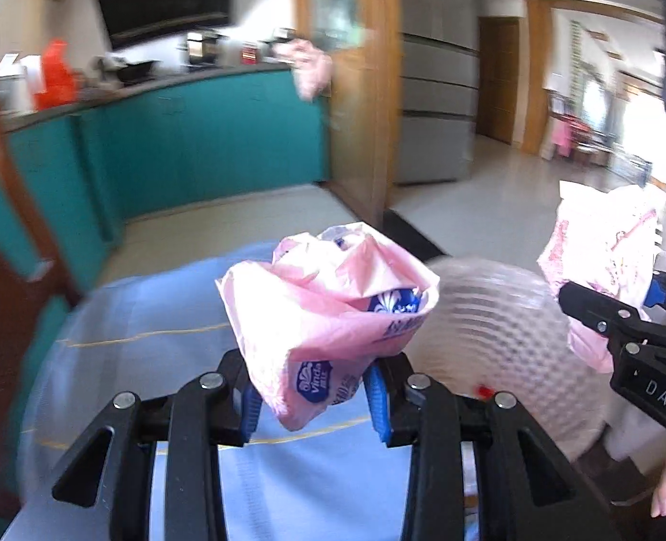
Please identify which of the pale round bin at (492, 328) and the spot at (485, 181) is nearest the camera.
the pale round bin at (492, 328)
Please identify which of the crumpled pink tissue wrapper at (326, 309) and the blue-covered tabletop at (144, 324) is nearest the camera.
the crumpled pink tissue wrapper
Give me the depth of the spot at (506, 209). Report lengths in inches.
about 66.2 inches
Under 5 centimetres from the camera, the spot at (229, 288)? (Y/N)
N
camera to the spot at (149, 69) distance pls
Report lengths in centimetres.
about 114.4 centimetres
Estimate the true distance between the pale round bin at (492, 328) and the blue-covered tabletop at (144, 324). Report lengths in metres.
about 0.476 metres
